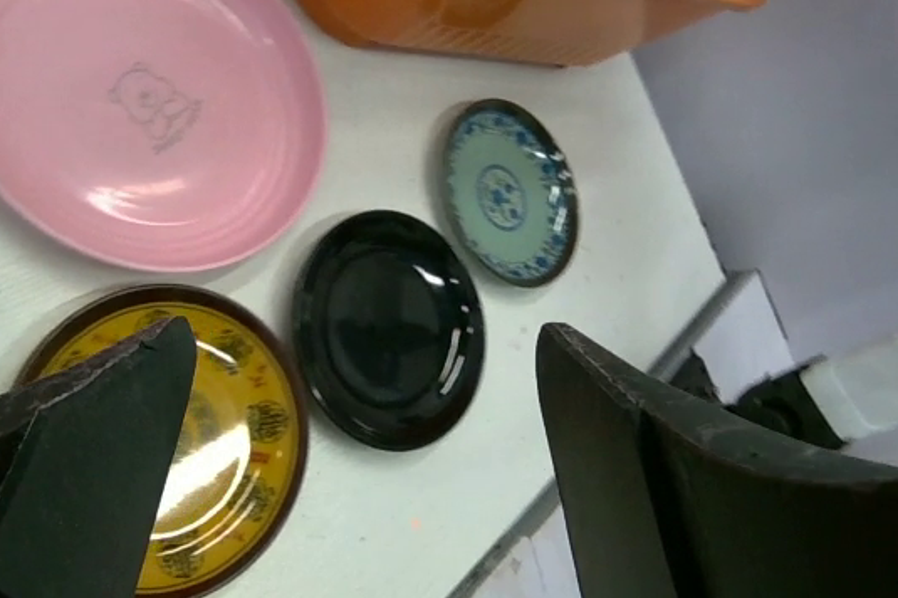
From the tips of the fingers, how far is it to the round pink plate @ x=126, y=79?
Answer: Approx. 0.268 m
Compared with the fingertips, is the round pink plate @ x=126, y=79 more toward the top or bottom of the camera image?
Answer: Top
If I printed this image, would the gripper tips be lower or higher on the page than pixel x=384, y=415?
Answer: Higher
